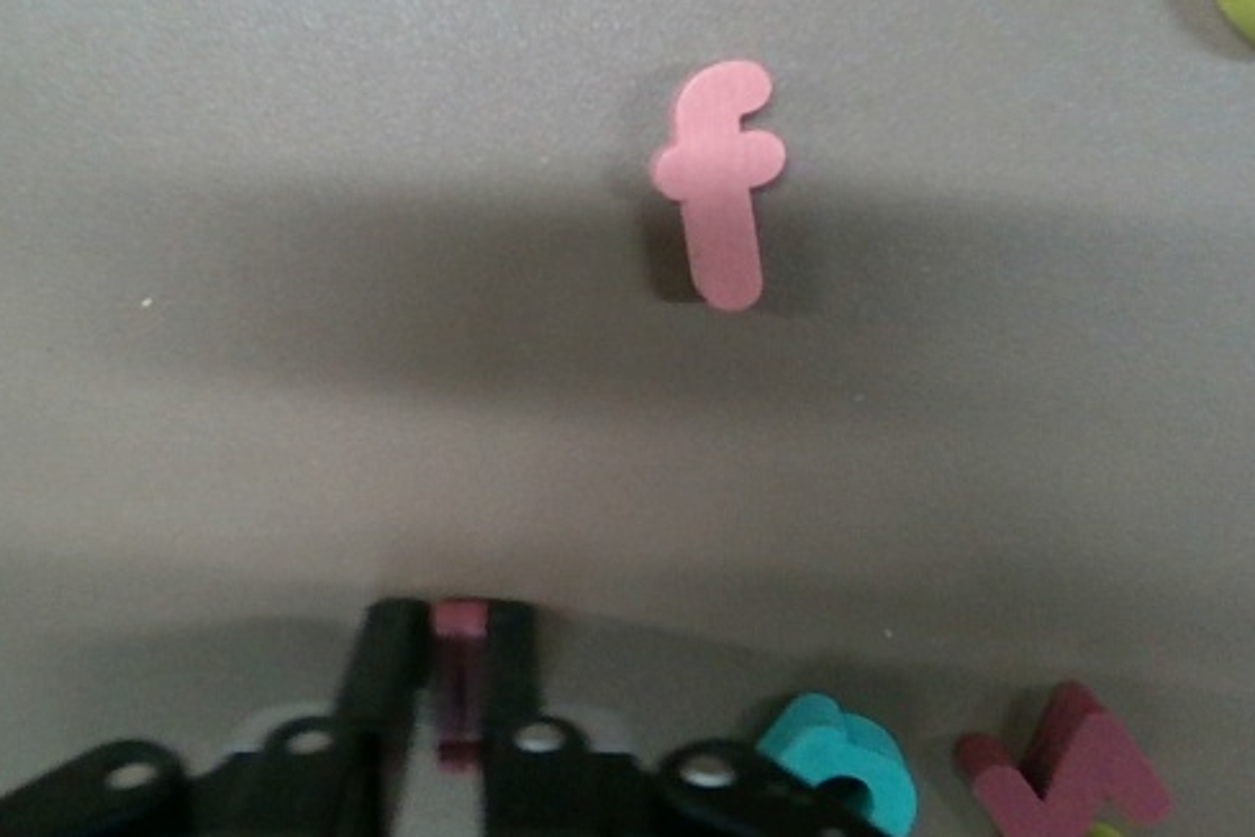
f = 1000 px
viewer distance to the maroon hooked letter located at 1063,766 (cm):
15
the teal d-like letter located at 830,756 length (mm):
24
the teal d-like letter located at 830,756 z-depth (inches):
6
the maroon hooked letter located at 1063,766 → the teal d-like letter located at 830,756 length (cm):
4
